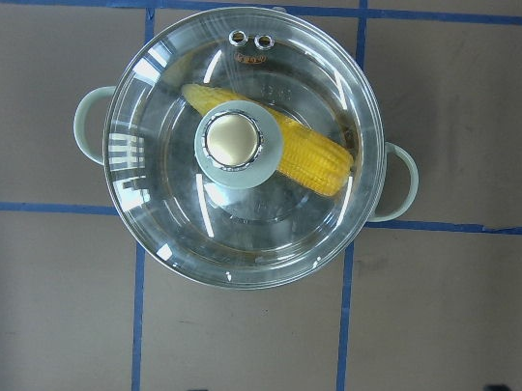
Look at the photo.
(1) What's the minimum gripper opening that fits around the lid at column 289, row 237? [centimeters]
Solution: approximately 24.6 cm
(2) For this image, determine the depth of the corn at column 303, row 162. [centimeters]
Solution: approximately 42.0 cm
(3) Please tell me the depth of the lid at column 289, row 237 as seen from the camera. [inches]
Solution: approximately 17.4 in
